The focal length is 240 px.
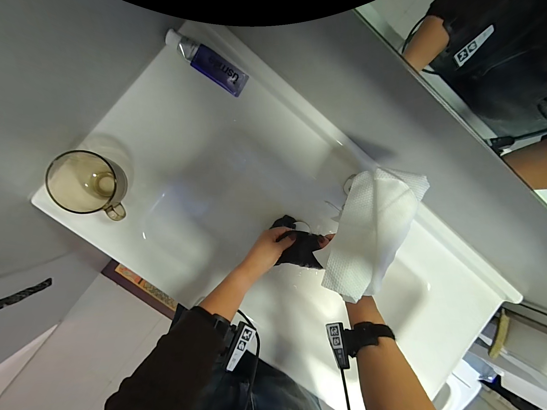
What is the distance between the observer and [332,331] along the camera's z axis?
16.47 inches

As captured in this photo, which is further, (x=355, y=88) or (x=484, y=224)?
(x=484, y=224)

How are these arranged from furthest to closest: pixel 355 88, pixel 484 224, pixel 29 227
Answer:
pixel 29 227
pixel 484 224
pixel 355 88

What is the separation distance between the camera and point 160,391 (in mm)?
269

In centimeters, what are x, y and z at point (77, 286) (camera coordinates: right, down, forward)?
(-92.4, 38.3, 111.0)

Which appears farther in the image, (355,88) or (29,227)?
(29,227)

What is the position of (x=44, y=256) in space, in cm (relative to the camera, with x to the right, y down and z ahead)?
(-62.8, 14.1, 64.6)

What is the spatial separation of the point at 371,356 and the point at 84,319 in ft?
4.752

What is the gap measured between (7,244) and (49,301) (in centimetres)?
66.6

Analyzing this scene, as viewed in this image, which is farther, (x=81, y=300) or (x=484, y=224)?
(x=81, y=300)

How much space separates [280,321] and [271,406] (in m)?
0.181

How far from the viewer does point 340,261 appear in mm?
338

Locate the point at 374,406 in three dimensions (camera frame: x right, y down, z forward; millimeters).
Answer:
(142, 283, 330)

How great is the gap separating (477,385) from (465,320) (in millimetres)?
727

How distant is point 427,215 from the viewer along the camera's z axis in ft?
1.760

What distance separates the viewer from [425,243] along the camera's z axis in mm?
568

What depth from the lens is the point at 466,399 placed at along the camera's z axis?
100.6 cm

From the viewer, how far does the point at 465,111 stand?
1.833 feet

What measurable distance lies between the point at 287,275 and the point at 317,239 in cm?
23.1

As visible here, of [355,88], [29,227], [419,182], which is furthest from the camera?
[29,227]

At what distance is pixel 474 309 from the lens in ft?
1.945

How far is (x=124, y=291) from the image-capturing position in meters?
1.269

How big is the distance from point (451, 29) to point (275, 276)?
0.622 m
